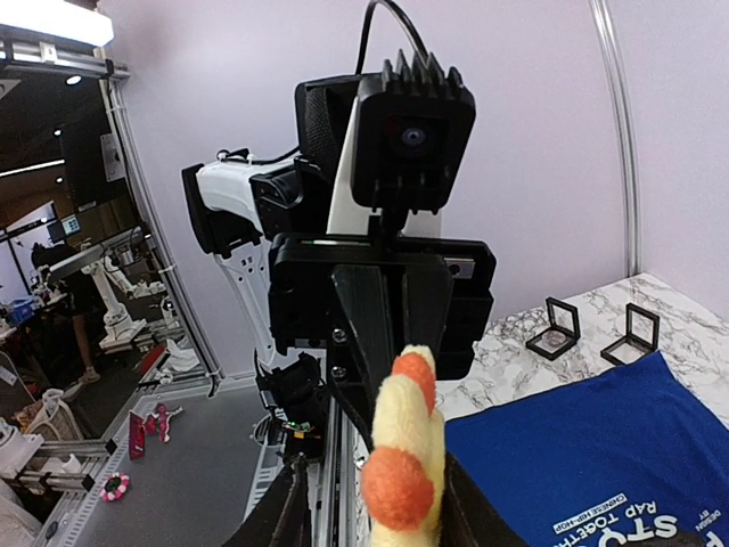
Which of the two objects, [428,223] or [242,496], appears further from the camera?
[242,496]

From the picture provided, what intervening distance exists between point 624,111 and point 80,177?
47.82 inches

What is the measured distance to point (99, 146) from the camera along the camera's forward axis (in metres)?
0.73

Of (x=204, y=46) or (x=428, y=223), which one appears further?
(x=204, y=46)

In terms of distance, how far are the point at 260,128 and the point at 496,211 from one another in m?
0.49

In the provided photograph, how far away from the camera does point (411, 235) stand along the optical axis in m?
0.18

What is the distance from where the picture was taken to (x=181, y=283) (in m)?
0.78

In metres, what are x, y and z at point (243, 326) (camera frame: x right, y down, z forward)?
(-0.268, 0.119, 0.821)

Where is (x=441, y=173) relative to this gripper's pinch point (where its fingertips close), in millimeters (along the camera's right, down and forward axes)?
(24, -85, 32)

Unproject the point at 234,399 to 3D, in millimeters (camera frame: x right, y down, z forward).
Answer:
(-282, 273, 775)

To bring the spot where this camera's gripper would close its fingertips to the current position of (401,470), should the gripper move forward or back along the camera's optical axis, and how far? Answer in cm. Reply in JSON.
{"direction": "back", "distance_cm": 3.4}

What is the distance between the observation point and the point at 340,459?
0.55m

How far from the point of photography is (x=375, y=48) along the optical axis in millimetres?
636

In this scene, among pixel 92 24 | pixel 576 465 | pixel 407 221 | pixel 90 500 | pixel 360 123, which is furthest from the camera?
pixel 90 500

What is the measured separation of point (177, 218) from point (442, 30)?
642mm

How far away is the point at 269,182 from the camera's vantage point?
0.28 meters

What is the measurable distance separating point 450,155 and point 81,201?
917mm

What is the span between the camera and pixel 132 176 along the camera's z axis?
2.245 ft

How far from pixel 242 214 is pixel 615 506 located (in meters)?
0.52

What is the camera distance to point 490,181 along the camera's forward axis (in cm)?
72.4

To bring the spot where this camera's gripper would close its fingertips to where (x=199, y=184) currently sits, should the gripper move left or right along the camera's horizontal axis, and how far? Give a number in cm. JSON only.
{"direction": "left", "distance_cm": 20.0}

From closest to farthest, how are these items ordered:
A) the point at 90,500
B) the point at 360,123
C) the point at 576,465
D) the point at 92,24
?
the point at 360,123, the point at 576,465, the point at 92,24, the point at 90,500

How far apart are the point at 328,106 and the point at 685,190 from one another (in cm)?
72.9

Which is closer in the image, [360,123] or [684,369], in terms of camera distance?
[360,123]

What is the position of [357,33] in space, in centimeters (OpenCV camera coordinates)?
(-1.5, -44.1, 62.7)

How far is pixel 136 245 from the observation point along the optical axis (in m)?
0.92

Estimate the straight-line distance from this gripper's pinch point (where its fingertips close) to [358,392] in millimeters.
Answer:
56
